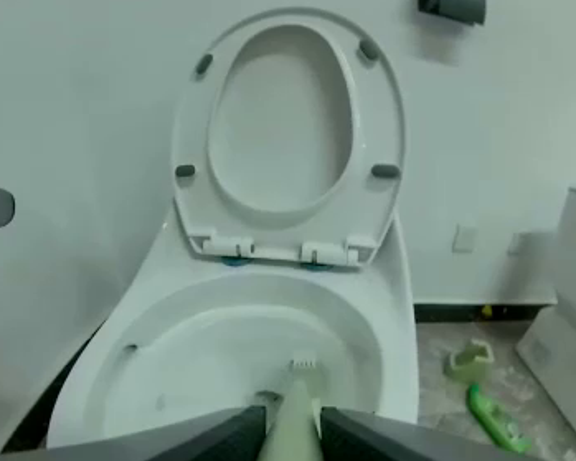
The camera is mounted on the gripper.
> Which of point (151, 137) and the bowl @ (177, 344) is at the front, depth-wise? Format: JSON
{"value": "bowl @ (177, 344)"}
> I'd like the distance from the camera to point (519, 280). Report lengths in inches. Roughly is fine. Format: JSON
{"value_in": 29}
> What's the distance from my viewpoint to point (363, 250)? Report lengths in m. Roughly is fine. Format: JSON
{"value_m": 0.36}
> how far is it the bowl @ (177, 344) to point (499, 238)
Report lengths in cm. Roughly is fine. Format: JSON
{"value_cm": 99}
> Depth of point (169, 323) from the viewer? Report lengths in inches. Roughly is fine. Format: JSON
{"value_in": 14}
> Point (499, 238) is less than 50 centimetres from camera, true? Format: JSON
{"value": false}
